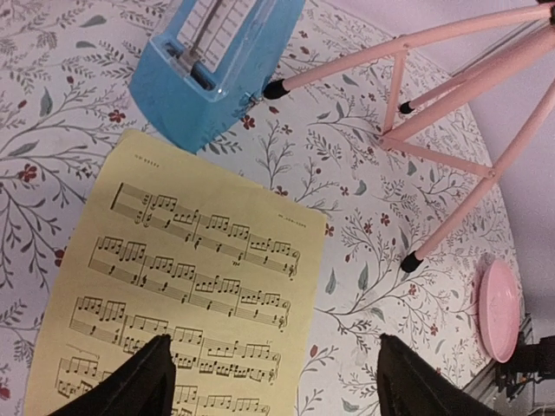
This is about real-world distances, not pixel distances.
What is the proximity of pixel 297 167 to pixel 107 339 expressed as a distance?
23.3 cm

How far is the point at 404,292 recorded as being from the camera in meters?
0.322

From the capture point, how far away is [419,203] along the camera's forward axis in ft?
1.288

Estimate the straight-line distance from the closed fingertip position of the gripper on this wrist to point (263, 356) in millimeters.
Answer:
146

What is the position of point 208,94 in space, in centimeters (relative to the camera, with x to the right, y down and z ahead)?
(-4.8, -7.9, 19.8)

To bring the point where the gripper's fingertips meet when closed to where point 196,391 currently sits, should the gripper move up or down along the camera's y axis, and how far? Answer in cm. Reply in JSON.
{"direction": "down", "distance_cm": 8.8}

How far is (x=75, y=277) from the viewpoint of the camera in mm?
173

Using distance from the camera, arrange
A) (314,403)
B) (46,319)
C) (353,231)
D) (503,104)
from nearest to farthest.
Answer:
(46,319), (314,403), (353,231), (503,104)

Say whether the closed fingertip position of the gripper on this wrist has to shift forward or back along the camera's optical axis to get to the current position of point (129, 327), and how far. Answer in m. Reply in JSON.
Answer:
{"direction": "forward", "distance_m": 0.087}

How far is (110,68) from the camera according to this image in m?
0.233

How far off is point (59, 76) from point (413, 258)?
418mm

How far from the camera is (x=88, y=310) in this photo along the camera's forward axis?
17.0 centimetres

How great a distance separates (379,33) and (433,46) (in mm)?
225

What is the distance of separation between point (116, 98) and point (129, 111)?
0.019 metres

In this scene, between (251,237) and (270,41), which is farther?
(251,237)

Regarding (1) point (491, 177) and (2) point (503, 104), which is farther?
(2) point (503, 104)

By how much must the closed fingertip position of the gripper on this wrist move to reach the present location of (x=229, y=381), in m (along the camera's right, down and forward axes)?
(-0.036, 0.086, 0.107)

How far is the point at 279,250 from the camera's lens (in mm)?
260

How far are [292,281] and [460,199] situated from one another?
0.396m

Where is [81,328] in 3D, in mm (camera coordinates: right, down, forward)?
(-134, 86, 164)

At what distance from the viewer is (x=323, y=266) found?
0.278 metres

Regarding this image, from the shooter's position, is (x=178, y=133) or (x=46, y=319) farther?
(x=178, y=133)

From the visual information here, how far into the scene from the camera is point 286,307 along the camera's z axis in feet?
0.804

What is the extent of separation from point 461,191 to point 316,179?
0.357 meters

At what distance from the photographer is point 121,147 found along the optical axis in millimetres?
217

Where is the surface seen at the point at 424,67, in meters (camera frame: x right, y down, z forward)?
(0.364, -0.334, 0.606)

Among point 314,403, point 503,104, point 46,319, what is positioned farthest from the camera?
point 503,104
